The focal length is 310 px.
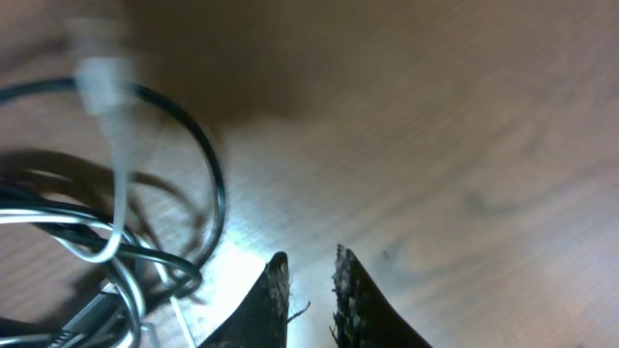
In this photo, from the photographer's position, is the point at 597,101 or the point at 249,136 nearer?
the point at 249,136

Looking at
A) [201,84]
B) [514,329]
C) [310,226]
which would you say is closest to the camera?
[201,84]

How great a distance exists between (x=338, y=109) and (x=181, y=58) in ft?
0.26

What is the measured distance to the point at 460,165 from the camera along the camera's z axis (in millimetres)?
197

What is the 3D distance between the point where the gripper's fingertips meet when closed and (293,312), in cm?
10.5

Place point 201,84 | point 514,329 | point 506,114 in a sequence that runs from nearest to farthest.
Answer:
point 201,84 → point 506,114 → point 514,329

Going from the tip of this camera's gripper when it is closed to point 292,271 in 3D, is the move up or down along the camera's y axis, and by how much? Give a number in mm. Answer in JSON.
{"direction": "down", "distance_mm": 22}

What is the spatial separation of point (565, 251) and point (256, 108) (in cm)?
25.8

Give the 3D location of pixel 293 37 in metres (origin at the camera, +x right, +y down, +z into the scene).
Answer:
(-0.006, -0.067, 0.154)

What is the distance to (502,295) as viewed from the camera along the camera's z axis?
9.16 inches

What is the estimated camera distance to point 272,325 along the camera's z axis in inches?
2.90

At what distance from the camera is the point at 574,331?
26.5 cm

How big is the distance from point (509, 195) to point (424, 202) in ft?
0.22

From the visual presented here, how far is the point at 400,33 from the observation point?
0.553ft

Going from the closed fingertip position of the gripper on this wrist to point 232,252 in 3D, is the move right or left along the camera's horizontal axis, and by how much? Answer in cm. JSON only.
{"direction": "left", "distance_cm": 4.0}

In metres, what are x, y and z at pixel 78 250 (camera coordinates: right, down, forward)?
(-0.106, 0.037, 0.145)

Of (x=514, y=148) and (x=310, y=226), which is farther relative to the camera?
(x=514, y=148)

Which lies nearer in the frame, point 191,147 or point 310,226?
point 191,147

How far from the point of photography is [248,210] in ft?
0.55

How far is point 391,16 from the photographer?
0.17 m

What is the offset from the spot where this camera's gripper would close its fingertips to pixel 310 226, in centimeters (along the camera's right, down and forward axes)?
(0.3, -0.4, 8.4)

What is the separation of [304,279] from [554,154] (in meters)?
0.19

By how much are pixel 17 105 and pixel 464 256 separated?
0.849 ft

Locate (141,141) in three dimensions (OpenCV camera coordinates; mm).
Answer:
(-77, -15, 146)

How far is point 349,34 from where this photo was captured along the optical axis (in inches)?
6.35

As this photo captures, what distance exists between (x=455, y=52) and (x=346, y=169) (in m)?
0.09

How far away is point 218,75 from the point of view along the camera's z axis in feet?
0.49
